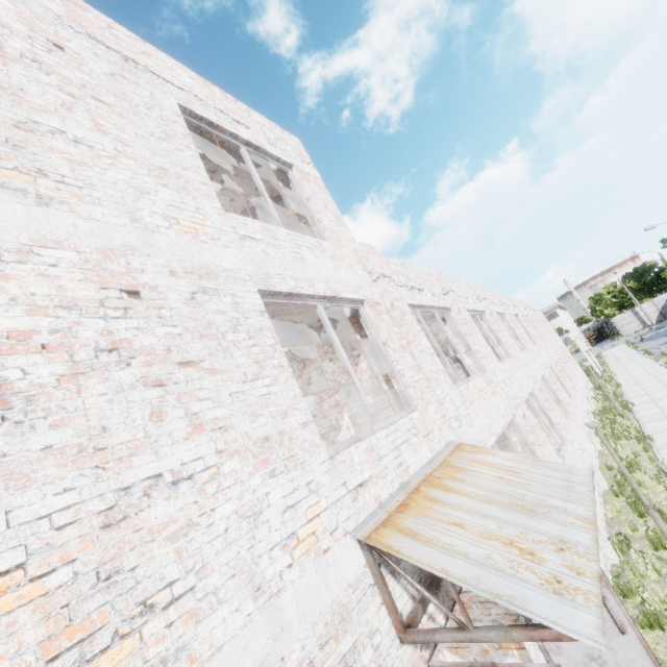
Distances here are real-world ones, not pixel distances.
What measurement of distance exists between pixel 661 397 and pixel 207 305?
25.0 meters

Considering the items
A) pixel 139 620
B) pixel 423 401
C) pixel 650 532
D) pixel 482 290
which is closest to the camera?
pixel 139 620

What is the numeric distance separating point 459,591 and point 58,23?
8.47m

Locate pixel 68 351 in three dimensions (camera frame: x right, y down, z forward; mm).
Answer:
(-1880, 129, 2363)

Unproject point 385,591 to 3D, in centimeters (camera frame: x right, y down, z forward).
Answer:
(48, 240, 311)

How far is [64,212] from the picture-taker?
114 inches

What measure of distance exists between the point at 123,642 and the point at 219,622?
0.57 metres

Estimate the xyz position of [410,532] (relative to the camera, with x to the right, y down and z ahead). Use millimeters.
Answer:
(750, 1944, 3266)

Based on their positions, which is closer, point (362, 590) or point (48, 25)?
point (362, 590)

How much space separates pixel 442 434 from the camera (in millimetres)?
5660

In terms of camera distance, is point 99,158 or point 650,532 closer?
point 99,158

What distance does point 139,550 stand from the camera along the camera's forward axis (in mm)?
2070

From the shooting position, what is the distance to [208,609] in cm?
217

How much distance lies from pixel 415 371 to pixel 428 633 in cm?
387

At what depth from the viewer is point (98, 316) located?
8.66 feet

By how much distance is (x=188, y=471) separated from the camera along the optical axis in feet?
8.23

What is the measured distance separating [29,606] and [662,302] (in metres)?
75.8

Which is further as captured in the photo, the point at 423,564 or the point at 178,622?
the point at 423,564

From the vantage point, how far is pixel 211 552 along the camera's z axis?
2340 millimetres

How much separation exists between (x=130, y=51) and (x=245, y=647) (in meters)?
7.31

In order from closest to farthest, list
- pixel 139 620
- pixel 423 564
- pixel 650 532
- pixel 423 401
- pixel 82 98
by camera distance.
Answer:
pixel 139 620 → pixel 423 564 → pixel 82 98 → pixel 423 401 → pixel 650 532

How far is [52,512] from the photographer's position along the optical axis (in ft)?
6.21

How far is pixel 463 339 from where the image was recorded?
404 inches
